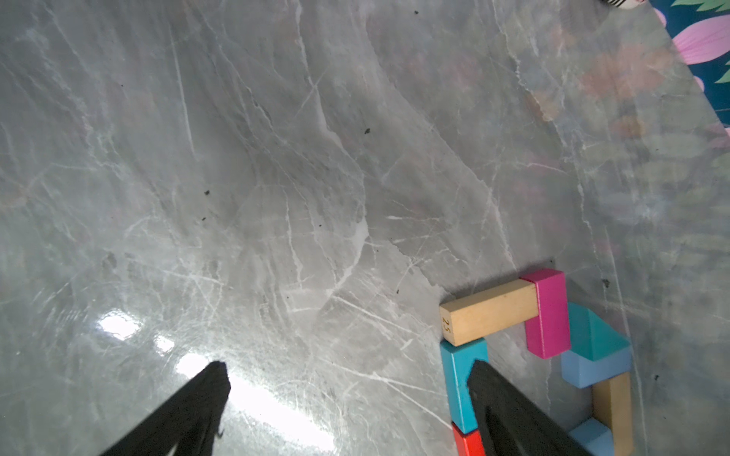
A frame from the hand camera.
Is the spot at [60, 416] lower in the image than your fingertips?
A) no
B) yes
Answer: B) yes
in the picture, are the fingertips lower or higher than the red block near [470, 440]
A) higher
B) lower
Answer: A) higher
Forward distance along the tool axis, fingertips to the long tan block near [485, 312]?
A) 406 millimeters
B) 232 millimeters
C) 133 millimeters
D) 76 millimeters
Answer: D) 76 millimeters
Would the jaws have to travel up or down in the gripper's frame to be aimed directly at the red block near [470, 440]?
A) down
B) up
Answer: A) down
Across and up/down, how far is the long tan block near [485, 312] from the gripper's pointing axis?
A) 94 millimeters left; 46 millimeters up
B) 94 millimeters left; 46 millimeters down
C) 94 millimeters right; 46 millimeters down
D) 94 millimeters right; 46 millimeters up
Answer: C) 94 millimeters right; 46 millimeters down
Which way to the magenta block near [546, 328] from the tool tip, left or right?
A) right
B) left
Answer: A) right
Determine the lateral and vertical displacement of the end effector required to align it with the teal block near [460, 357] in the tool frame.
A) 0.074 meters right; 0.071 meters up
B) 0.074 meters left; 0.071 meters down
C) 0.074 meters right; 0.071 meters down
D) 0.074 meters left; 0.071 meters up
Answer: C) 0.074 meters right; 0.071 meters down
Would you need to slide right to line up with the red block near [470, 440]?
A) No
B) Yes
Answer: B) Yes
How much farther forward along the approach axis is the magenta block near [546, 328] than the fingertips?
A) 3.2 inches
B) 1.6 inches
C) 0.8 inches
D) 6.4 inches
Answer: A) 3.2 inches
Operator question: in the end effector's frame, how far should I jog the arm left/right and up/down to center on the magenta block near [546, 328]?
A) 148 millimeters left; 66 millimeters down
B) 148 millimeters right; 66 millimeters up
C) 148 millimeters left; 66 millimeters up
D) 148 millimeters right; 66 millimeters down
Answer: D) 148 millimeters right; 66 millimeters down
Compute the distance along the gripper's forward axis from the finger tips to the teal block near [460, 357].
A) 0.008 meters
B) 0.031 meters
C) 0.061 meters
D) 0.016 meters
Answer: C) 0.061 meters
